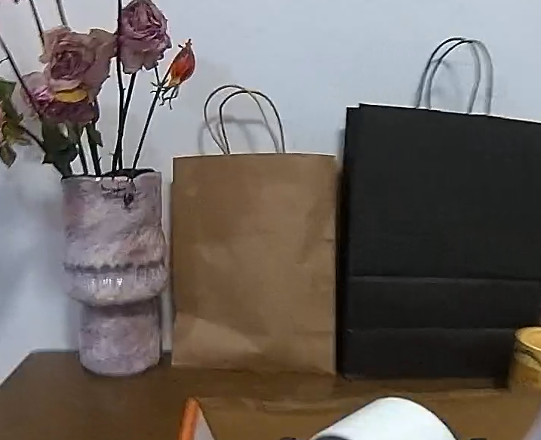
lens-to-point at <42, 16> distance (cm) = 70.3
the point at <23, 85> z distance from camera (cm) = 61.1
est. distance the point at <336, 151> to the point at <89, 185> (cm) = 31.8
true distance the point at <42, 16> to the point at <27, 22> (cm) = 2.4
the point at <27, 22> depth (from camera) (cm) = 70.5
